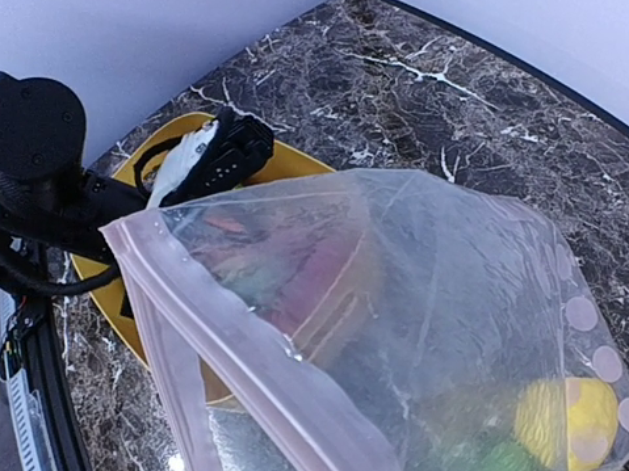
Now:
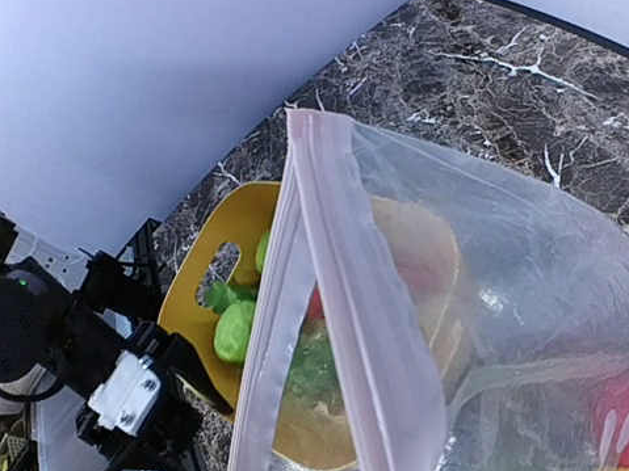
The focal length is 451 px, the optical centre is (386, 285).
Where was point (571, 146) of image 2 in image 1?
[468, 150]
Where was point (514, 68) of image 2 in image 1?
[420, 74]
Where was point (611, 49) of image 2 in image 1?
[516, 65]
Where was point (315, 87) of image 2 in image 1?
[223, 75]
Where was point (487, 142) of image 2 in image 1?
[386, 140]
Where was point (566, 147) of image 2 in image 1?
[463, 151]
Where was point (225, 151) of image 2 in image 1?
[124, 131]
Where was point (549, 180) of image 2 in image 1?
[443, 180]
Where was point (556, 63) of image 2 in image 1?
[462, 73]
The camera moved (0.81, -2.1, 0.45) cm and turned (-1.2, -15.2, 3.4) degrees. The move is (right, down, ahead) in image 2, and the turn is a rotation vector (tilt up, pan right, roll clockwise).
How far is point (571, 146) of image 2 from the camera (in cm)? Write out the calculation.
Same point in image 1: (468, 150)
Lens distortion: too large to triangulate
Depth by eye ≈ 42.7 cm
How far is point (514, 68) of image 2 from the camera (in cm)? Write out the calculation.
Same point in image 1: (420, 74)
Lens distortion: too large to triangulate
Depth by eye ≈ 51.2 cm
